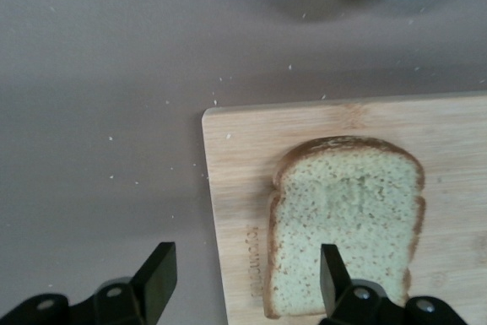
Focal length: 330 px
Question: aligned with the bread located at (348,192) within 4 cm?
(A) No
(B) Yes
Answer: (A)

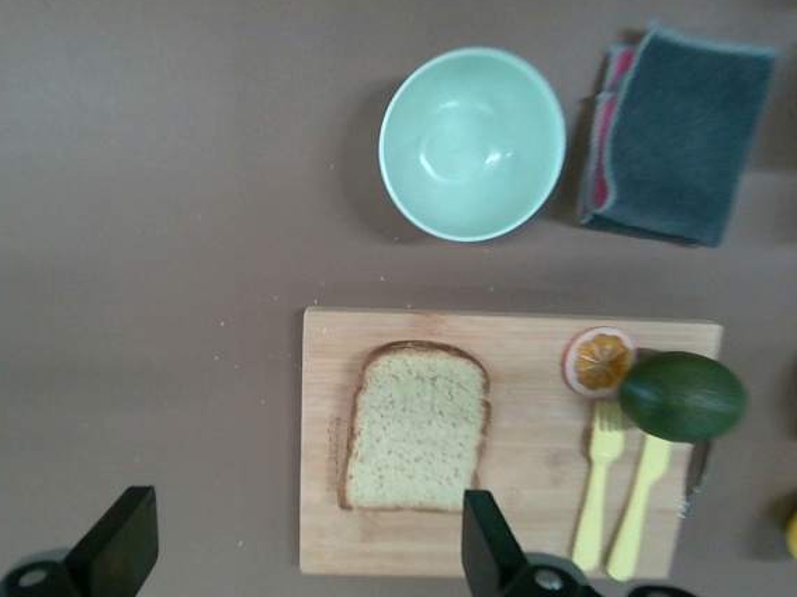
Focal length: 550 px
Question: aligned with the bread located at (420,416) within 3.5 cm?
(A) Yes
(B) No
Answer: (B)

